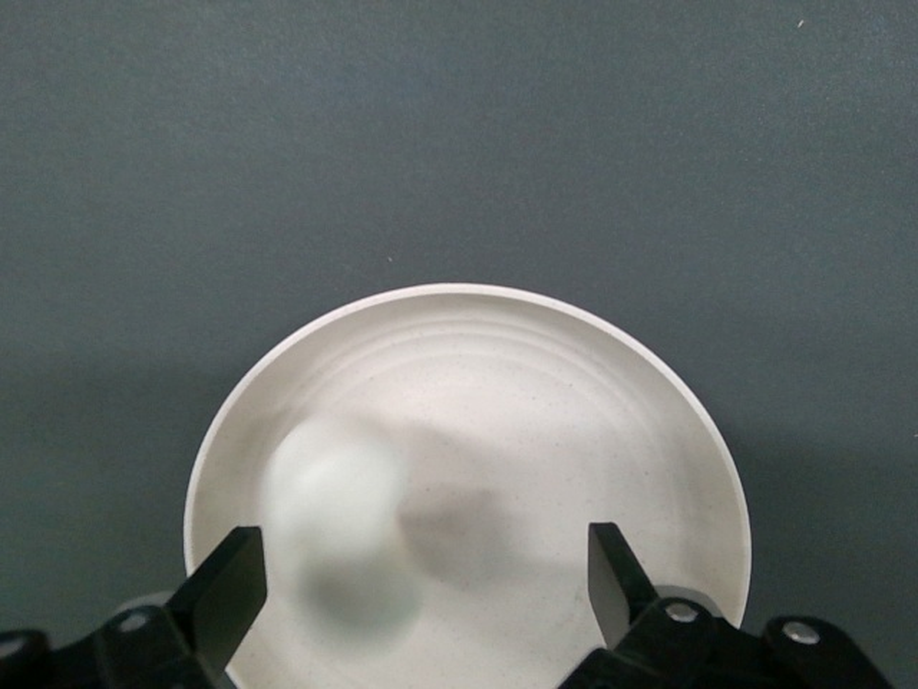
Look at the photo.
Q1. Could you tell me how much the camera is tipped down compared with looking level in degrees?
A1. 79

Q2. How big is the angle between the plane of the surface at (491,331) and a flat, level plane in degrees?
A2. 26

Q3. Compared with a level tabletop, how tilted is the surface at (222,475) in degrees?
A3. 53

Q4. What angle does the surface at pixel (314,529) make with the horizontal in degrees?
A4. 6

